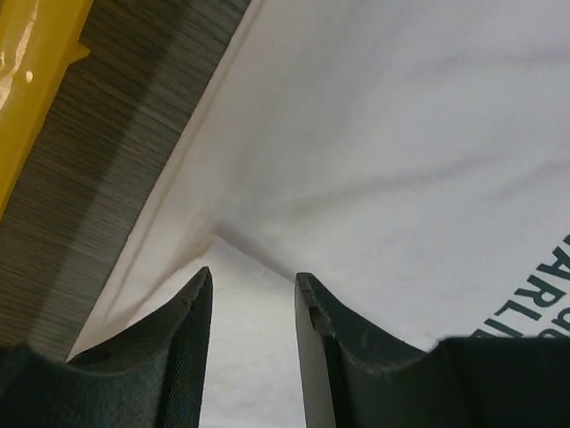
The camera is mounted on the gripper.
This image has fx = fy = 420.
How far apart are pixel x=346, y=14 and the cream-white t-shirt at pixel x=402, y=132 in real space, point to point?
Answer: 4.9 cm
